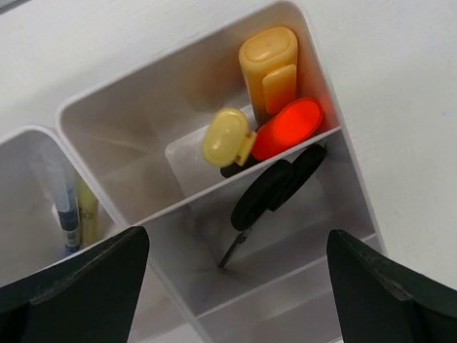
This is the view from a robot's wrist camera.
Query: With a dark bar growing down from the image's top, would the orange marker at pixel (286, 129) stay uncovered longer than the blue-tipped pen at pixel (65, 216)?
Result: No
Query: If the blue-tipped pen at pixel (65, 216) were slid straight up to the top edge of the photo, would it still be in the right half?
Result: No
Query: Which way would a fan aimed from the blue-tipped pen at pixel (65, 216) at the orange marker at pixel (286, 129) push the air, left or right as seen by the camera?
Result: Right
